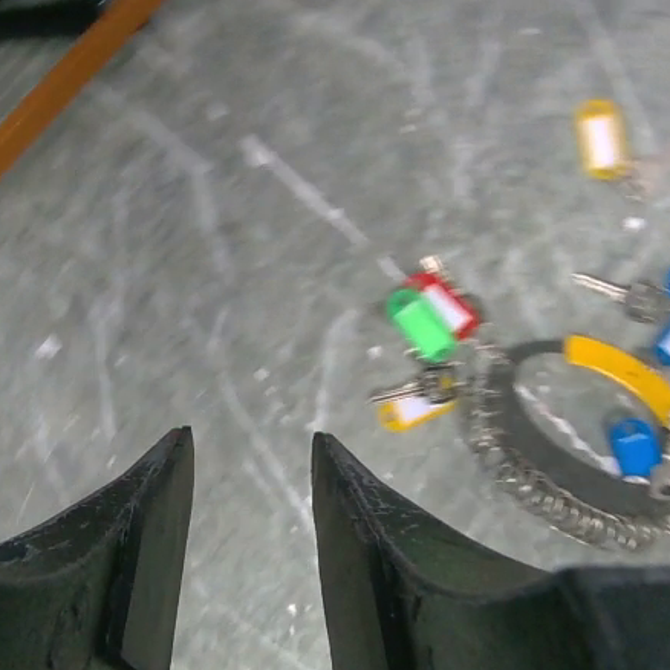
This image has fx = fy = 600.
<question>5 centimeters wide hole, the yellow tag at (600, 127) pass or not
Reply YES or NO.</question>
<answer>YES</answer>
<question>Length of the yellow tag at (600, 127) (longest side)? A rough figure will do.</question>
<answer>about 5 centimeters</answer>
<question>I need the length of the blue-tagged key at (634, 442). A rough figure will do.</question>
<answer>about 4 centimeters</answer>
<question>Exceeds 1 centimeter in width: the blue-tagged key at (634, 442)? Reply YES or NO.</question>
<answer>YES</answer>
